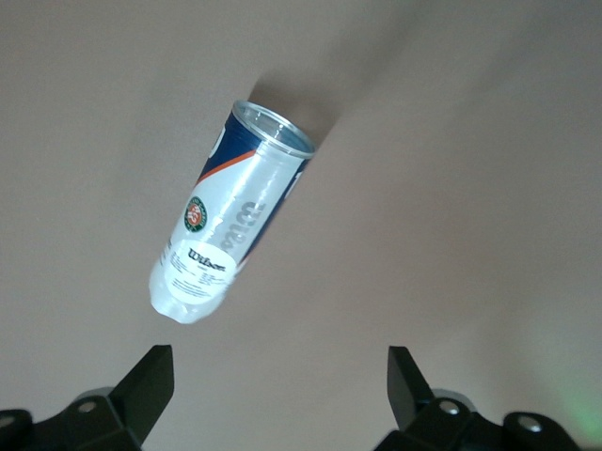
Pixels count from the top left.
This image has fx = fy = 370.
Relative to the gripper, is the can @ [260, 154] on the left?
Yes
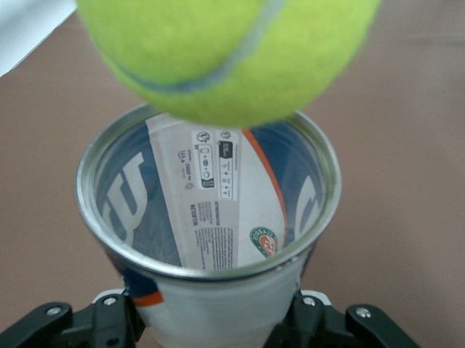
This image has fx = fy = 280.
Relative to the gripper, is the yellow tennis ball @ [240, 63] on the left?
No
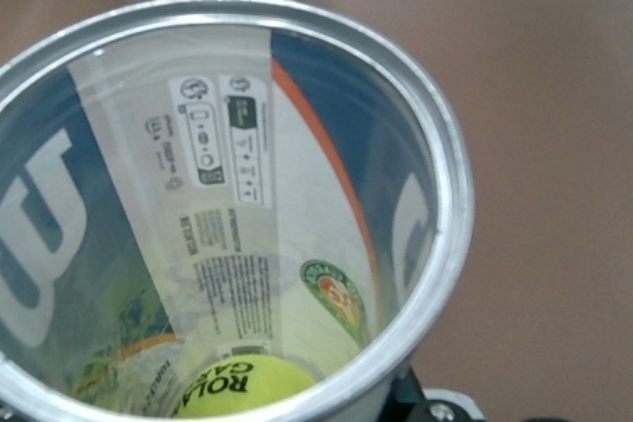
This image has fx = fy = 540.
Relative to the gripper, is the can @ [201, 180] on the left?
Yes
